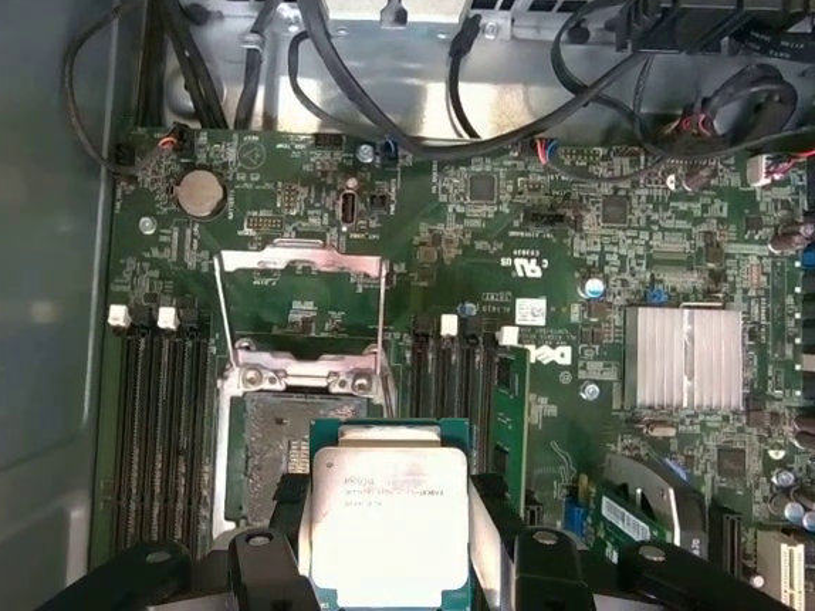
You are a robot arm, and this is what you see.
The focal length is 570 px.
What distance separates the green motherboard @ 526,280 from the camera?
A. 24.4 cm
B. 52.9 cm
A
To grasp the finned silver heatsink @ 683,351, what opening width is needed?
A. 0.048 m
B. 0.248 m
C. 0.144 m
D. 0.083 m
A
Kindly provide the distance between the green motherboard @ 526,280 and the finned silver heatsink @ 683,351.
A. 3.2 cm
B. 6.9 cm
B
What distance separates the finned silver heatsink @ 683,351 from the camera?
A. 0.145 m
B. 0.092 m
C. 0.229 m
C
